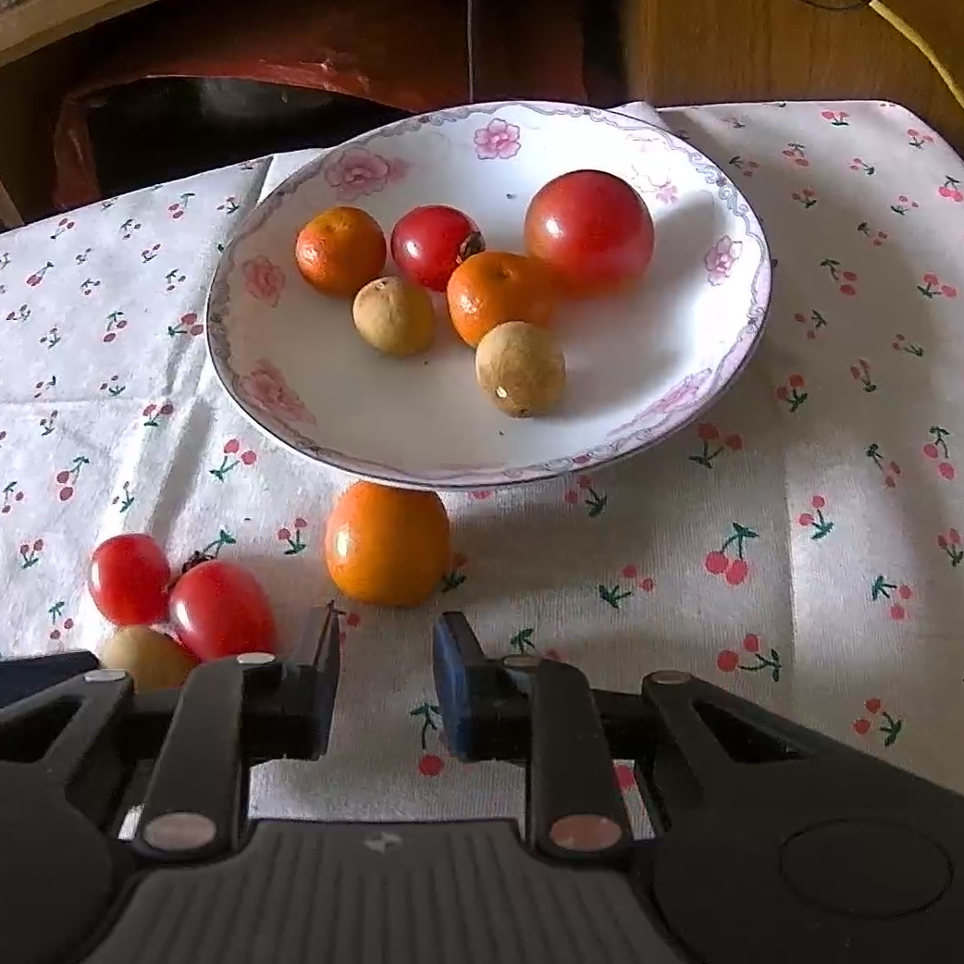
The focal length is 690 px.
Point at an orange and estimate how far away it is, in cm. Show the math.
Position in the image: (388, 545)
Endpoints: (325, 536), (449, 555)
Size in pixels = √((449 − 325)² + (555 − 536)²) = 125 px
True size ≈ 3.2 cm
Depth = focal length × true size / size in pixels = 690 × 3.2 / 125 = 17.7 cm
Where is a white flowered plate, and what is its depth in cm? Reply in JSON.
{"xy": [650, 357], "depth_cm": 19.3}
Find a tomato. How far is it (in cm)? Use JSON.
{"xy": [588, 224], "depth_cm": 19.0}
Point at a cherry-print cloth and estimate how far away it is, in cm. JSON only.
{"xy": [876, 541], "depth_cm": 14.5}
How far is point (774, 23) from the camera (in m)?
0.234
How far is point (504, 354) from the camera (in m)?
0.183
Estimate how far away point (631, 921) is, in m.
0.044
